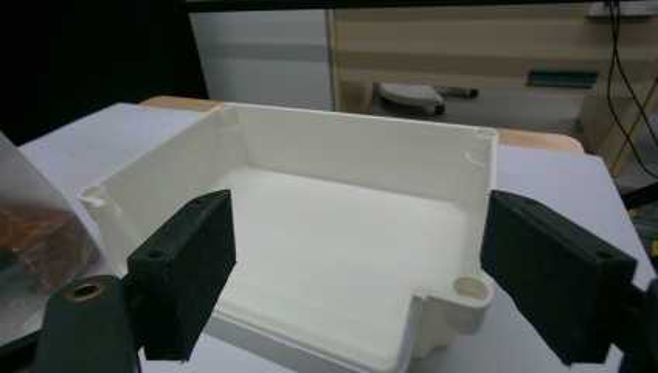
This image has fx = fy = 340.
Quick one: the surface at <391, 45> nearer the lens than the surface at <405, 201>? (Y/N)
N
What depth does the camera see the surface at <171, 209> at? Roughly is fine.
about 34 centimetres
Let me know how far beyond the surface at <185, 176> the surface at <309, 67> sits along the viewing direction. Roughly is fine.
about 120 centimetres
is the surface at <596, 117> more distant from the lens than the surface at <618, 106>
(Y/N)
Y
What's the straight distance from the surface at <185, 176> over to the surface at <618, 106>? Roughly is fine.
about 146 centimetres
